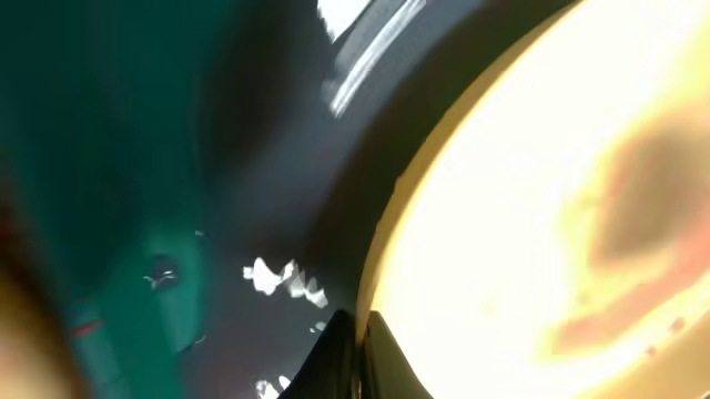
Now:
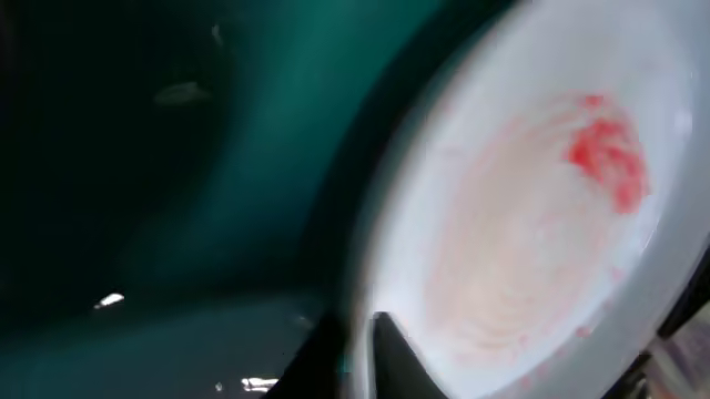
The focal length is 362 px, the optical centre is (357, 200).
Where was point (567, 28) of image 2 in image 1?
out of view
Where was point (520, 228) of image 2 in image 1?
out of view
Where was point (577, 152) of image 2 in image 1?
out of view
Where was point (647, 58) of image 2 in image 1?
out of view
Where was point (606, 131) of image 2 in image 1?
out of view
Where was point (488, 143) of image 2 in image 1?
out of view
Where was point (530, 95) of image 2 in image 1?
out of view
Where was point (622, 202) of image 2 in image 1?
out of view
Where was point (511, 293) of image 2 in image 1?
out of view
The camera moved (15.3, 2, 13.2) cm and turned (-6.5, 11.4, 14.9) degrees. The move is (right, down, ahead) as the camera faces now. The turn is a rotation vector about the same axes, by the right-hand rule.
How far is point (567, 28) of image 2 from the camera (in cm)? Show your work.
Match in image 1: out of view, so can't triangulate
Depth ≈ 10.5 cm
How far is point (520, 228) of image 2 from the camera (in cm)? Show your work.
Match in image 1: out of view, so can't triangulate
Depth ≈ 12.3 cm
